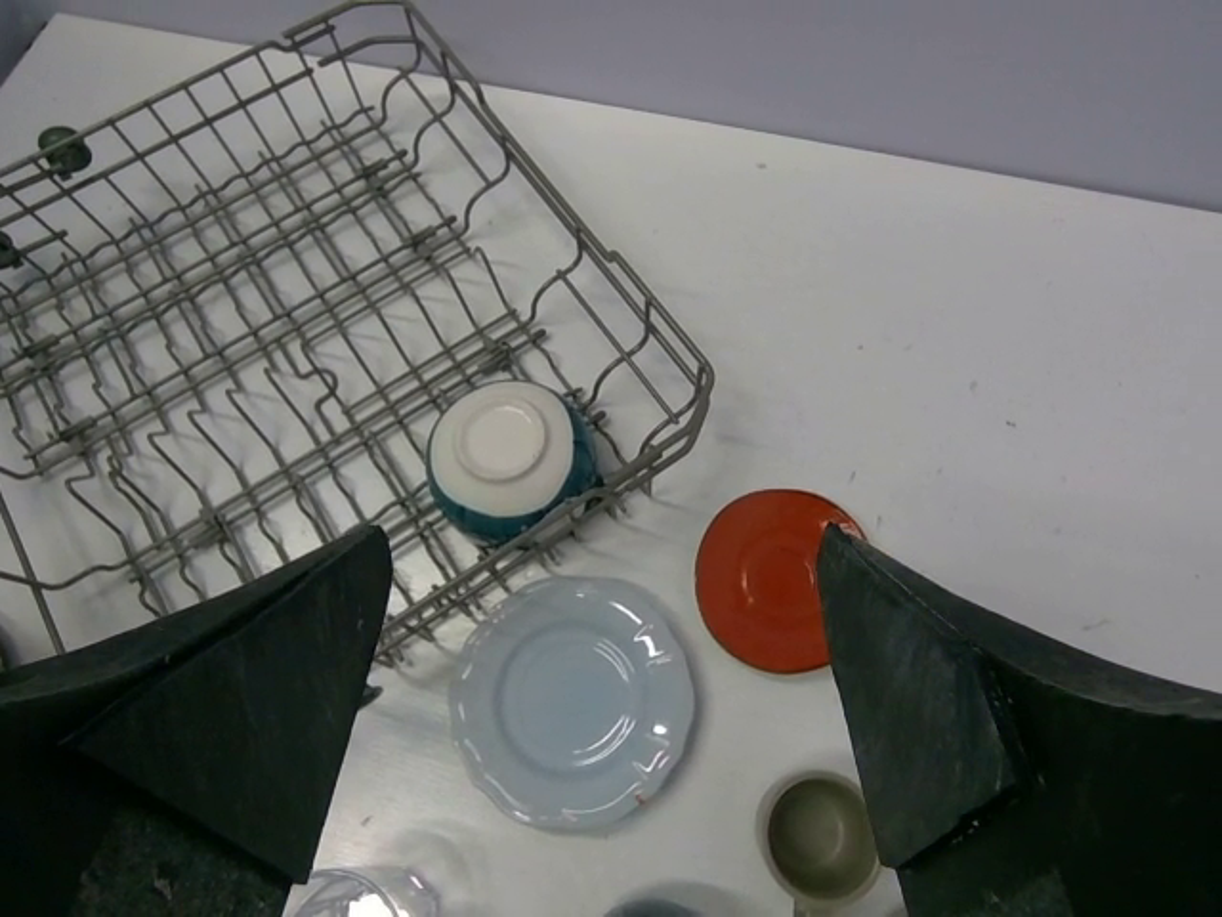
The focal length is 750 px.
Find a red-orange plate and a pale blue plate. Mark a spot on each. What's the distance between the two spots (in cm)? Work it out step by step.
Red-orange plate: at (757, 591), depth ≈ 49.1 cm
Pale blue plate: at (569, 692), depth ≈ 47.1 cm
Difference across the image ≈ 13.5 cm
Depth difference = 49.1 − 47.1 = 2.0 cm
Straight-line distance = √(difference across the image² + depth difference²) = √(13.5² + 2.0²) = 13.6 cm
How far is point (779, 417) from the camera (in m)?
0.549
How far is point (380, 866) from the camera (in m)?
0.443
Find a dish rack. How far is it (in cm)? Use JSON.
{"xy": [260, 268], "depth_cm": 60.0}
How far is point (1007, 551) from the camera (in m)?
0.509
